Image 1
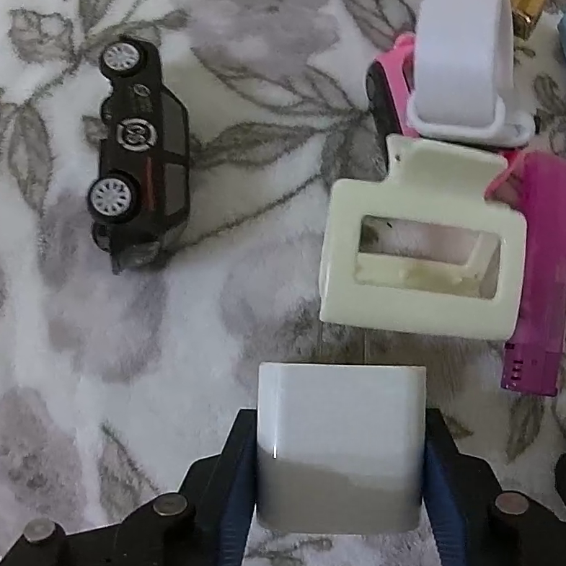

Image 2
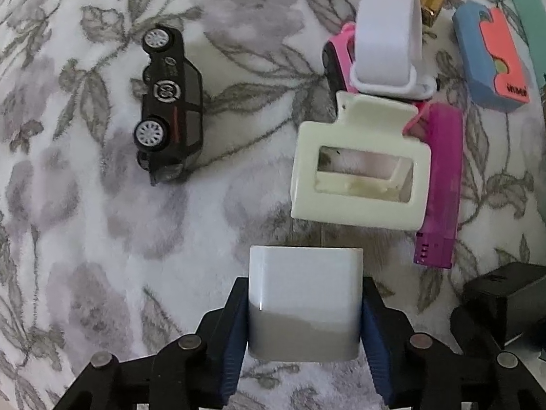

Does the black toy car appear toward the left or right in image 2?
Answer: left
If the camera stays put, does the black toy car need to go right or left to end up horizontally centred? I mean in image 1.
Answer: right
